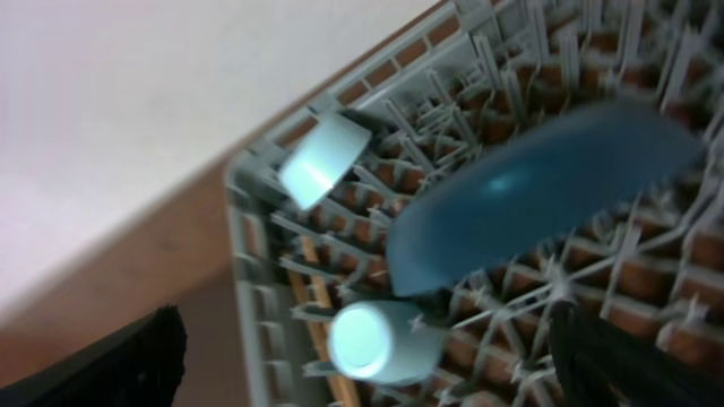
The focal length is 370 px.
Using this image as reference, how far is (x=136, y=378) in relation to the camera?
7.8cm

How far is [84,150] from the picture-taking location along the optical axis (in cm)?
56.3

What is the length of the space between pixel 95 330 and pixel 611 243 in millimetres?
804

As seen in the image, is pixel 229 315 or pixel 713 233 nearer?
pixel 713 233

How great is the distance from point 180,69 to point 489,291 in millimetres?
473

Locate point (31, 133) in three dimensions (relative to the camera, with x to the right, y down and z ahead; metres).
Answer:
(-0.465, -0.096, 0.517)

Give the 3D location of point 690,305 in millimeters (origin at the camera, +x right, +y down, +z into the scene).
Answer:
(236, 74, 259)

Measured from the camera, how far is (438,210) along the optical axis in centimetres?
19.3

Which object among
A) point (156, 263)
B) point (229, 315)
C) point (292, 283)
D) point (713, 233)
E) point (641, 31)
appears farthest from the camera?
point (156, 263)

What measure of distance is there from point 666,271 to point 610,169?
17.3cm

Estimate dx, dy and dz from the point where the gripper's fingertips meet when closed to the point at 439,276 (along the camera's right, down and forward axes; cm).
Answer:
(4.3, 0.5, 10.1)

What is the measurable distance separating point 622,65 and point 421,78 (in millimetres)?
192

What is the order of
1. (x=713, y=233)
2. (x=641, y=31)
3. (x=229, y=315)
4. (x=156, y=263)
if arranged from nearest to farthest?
(x=713, y=233)
(x=641, y=31)
(x=229, y=315)
(x=156, y=263)

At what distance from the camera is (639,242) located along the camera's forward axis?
29.0 cm

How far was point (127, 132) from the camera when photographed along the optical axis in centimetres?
55.7

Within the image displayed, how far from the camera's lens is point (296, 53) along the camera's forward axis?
519 millimetres

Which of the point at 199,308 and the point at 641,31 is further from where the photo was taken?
the point at 199,308

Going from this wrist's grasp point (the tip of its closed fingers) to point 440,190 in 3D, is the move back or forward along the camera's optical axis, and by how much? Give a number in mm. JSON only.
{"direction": "forward", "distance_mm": 103}

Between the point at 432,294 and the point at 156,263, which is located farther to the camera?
the point at 156,263

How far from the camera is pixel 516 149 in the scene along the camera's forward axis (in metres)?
0.18

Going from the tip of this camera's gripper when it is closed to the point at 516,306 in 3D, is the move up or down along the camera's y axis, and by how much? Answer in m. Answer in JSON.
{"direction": "down", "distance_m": 0.057}

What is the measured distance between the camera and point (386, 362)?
0.27 meters

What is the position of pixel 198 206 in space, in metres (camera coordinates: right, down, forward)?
(-0.277, 0.008, 0.633)

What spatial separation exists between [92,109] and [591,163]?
0.60 m

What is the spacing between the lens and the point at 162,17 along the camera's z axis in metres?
0.43

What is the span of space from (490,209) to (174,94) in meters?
0.50

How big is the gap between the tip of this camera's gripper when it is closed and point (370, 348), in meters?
0.20
